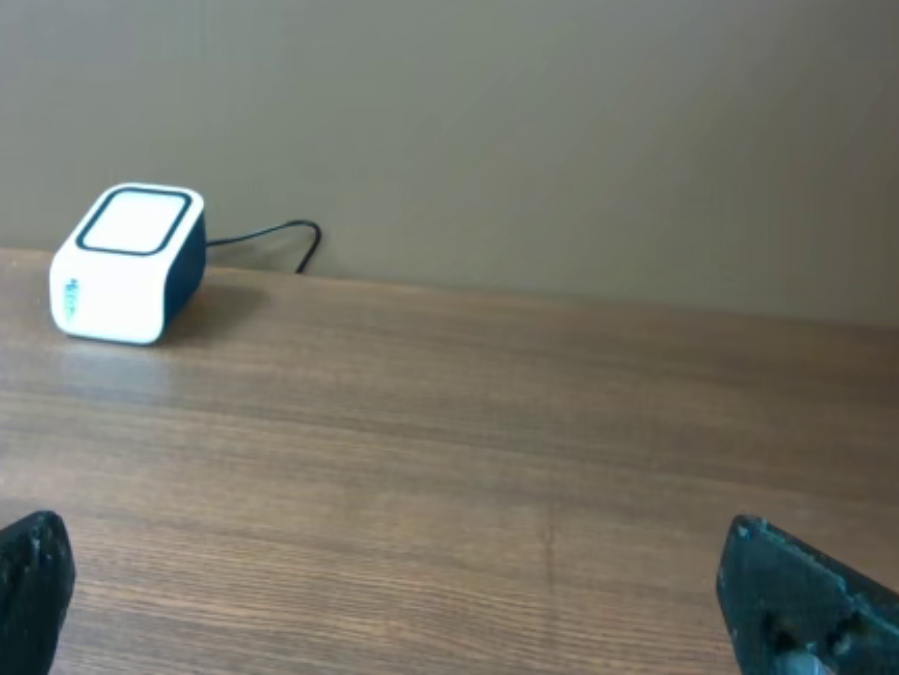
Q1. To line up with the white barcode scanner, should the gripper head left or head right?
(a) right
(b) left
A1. (b) left

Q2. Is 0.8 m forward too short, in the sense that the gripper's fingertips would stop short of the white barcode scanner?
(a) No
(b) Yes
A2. (a) No

